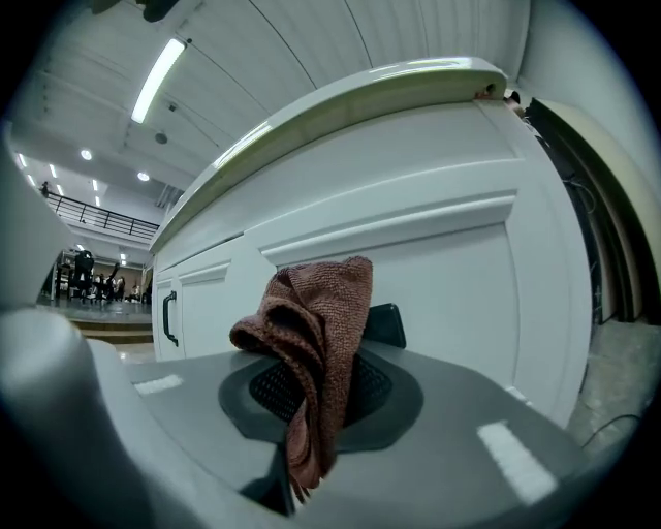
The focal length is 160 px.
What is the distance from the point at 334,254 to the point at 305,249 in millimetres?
26

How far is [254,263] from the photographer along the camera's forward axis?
159 millimetres

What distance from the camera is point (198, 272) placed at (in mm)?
224

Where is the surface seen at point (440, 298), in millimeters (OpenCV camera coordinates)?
(75, 27, 92)

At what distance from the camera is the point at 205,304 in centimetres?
21.1

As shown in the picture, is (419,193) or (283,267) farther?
(283,267)

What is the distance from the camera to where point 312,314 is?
0.263ft

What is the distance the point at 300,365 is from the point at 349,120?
0.741 feet

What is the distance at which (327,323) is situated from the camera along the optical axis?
79mm

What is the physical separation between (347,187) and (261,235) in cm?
10.1

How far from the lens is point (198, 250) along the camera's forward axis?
237mm

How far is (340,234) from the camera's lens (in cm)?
12.0

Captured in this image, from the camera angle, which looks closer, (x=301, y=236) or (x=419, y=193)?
(x=419, y=193)

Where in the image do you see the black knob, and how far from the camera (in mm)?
(386, 322), 88 mm

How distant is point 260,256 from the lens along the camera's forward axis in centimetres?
15.6

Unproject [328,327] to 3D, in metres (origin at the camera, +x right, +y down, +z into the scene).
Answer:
(-0.001, 0.036, 0.078)

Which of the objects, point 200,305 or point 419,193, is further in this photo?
point 200,305

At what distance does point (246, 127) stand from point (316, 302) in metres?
2.868
